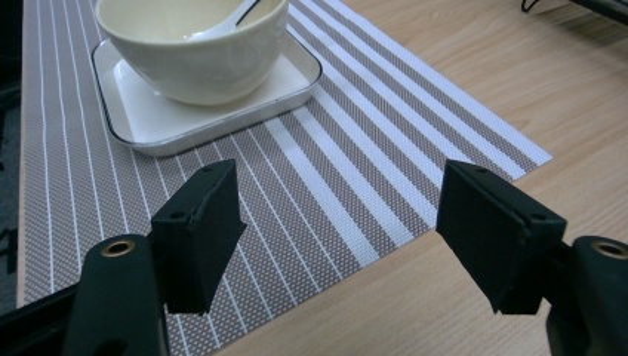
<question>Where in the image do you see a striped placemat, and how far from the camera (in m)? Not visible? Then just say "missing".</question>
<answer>x=356, y=149, 0.213 metres</answer>
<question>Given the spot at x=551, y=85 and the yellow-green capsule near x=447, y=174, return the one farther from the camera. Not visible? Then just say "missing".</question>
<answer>missing</answer>
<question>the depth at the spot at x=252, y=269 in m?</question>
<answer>0.163</answer>
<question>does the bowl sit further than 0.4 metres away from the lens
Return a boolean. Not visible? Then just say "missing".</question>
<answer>False.</answer>
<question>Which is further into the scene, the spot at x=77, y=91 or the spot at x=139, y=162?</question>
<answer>spot at x=77, y=91</answer>
